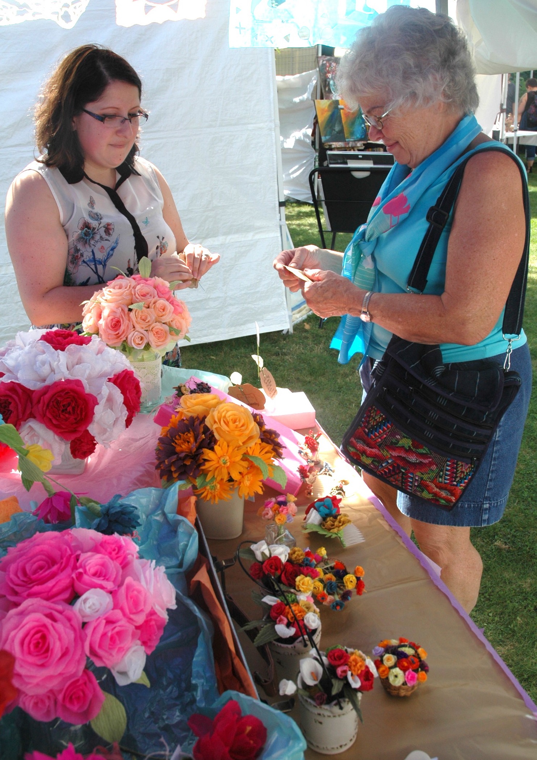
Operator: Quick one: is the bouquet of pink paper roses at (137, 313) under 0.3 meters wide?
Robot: yep
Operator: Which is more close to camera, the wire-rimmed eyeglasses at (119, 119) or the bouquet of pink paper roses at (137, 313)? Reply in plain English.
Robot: The bouquet of pink paper roses is closer to the camera.
